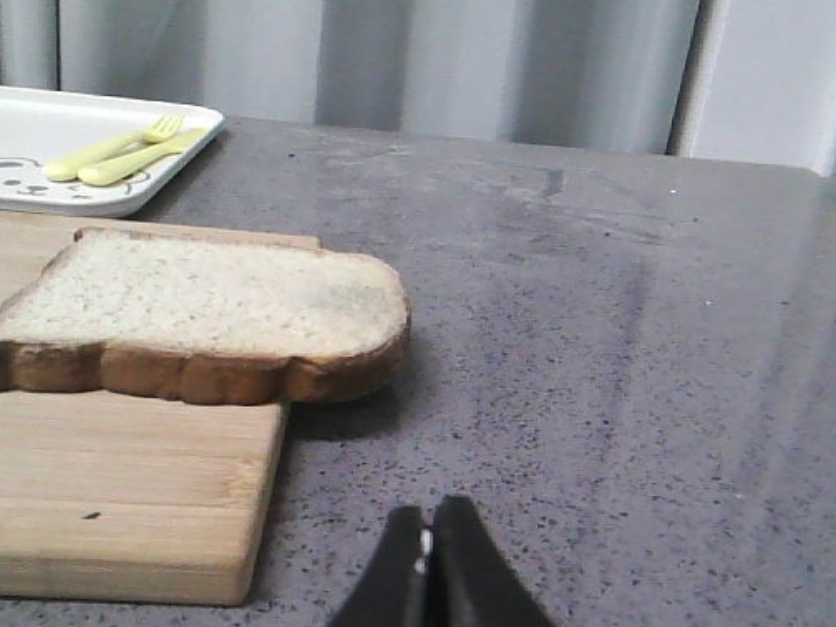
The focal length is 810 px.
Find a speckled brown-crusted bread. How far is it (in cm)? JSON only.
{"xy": [140, 314], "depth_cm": 28.6}
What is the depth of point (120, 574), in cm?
20.3
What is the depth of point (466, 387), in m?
0.326
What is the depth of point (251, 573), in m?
0.213
